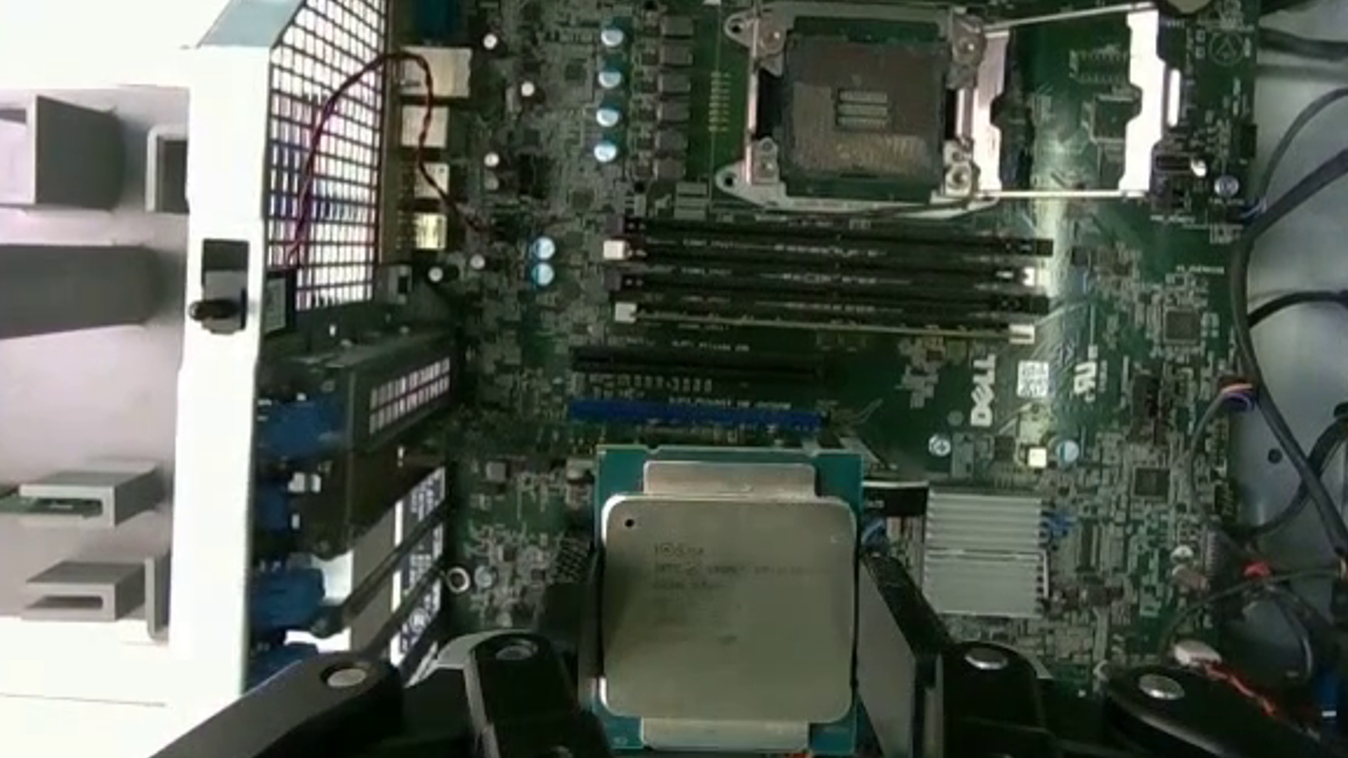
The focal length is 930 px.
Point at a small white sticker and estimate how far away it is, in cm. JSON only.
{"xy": [1033, 370], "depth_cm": 34.2}
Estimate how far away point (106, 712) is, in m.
0.360
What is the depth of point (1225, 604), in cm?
34.1
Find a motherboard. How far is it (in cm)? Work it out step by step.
Pixel: (817, 155)
Edge pixels: (411, 253), (1222, 285)
Span in the image = √((1222 − 411)² + (285 − 253)²) = 812 px
True span ≈ 29.9 cm
Distance from the camera = focal length × true span ÷ span in the image = 930 × 29.9 ÷ 812 = 34.2 cm
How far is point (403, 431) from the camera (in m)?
0.279
